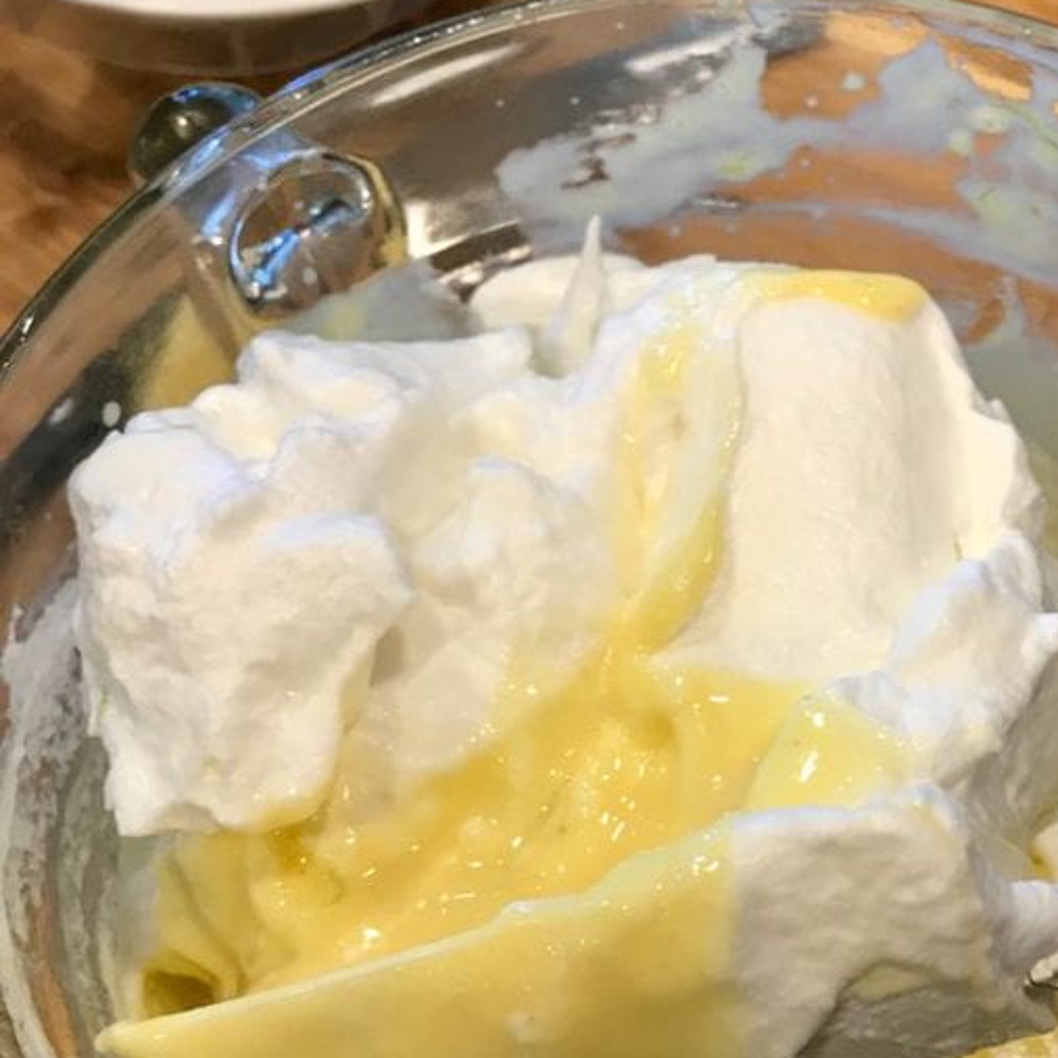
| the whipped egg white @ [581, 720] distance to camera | 0.33 meters. |
